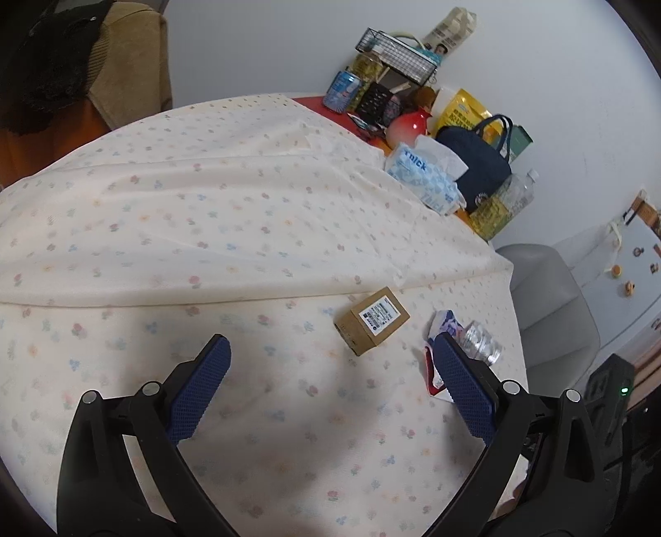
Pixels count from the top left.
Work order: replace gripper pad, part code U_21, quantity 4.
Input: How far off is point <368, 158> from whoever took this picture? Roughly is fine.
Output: Approx. 410mm.
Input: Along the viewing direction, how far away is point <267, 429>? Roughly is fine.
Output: Approx. 115mm.
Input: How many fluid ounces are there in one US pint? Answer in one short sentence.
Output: One US pint contains 16 US fluid ounces.
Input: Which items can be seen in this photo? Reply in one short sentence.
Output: There is a small brown box with a white label, a patterned cloth, a chair, a drink can, a dark blue bag, a bottle of yellowish liquid and a pack of tissues.
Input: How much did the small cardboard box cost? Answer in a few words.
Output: Can't tell from the photo.
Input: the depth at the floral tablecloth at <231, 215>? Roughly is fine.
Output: Approx. 192mm.
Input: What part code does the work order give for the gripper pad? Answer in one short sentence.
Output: The part code for the gripper pad is U_21.
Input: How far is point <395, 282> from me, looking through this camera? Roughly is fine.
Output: Approx. 235mm.
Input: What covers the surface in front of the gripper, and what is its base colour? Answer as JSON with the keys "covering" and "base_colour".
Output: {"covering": "patterned cloth", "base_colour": "cream"}
